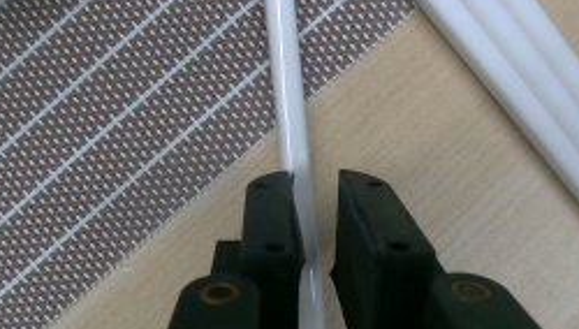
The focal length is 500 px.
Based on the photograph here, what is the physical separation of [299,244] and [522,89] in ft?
0.227

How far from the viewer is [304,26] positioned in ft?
0.387

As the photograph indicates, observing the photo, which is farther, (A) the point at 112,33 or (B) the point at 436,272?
(A) the point at 112,33

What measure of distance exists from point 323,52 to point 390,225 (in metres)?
0.053

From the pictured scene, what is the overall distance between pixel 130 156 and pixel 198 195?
1.8 cm

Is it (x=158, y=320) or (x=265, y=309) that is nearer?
(x=265, y=309)

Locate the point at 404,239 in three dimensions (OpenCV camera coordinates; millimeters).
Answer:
(17, 11, 76)

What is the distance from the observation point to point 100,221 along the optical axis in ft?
0.386

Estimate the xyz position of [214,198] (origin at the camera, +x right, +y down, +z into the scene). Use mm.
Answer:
(-18, 8, 119)

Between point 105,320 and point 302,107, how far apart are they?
0.227 feet

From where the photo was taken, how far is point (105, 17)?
11.7 cm

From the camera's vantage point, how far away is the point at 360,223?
0.083 metres

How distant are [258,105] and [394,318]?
6.1 centimetres

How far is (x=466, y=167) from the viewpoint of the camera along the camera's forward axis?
0.398ft

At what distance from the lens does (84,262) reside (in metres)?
0.118

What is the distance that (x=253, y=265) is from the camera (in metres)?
0.072

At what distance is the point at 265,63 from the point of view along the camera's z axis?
4.62 inches

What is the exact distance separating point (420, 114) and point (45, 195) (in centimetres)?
9.1

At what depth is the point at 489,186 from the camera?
12.2 centimetres

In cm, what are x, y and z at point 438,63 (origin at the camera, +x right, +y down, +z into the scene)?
(3.5, -2.4, 12.0)
